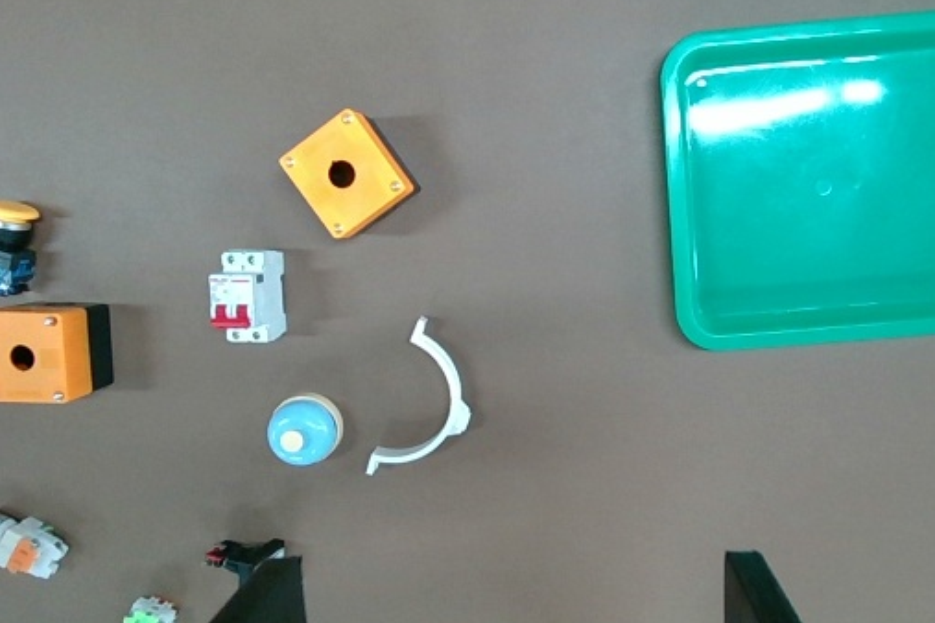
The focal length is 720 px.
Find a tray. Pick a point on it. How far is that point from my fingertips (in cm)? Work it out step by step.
Where the fingertips would meet: at (514, 566), depth ~ 16.4 cm
Tray: at (871, 170), depth ~ 61.4 cm
Forward = object depth - fingertip depth = 61.4 - 16.4 = 45.0 cm
Right of the fingertips ~ 27.9 cm
Down from the fingertips ~ -17.8 cm
Straight-line distance = sqrt(forward**2 + right**2 + down**2) = sqrt(45.0**2 + 27.9**2 + (-17.8)**2) = 55.9 cm
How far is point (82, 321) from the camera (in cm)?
61.5
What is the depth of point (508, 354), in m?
0.648
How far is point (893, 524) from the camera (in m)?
0.662
